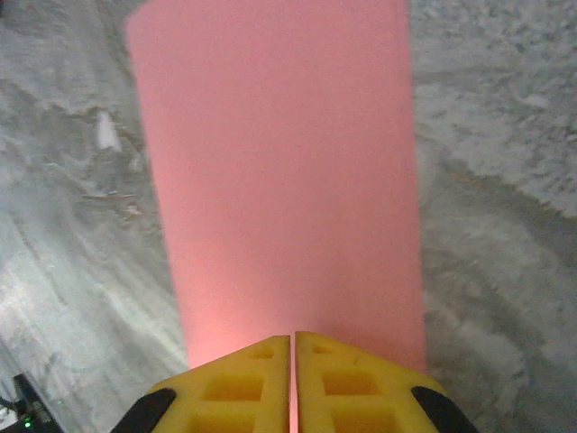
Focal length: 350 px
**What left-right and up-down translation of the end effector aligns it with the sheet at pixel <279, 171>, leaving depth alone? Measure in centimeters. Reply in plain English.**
0.4 cm to the left and 4.2 cm up, then it's aligned.

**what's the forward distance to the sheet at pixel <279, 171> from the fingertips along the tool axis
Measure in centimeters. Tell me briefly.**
2.4 cm or so.

